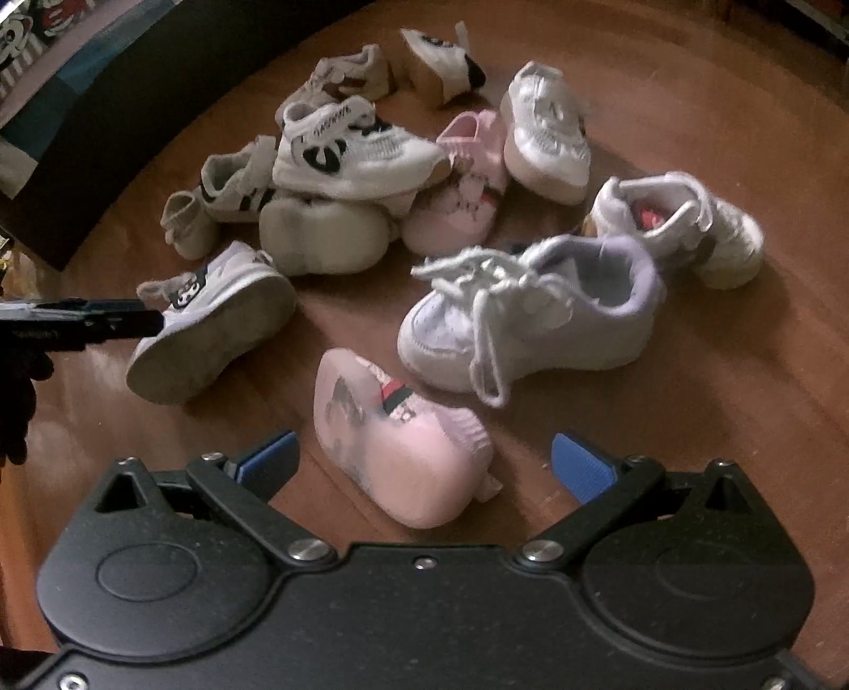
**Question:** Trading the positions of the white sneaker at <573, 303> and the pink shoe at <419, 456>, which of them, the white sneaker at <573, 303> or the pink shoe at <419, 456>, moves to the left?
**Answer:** The white sneaker

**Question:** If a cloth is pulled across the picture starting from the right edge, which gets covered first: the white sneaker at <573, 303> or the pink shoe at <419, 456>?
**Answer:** The white sneaker

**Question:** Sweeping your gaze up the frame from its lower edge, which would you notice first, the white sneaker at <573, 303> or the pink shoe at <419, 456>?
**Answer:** The pink shoe

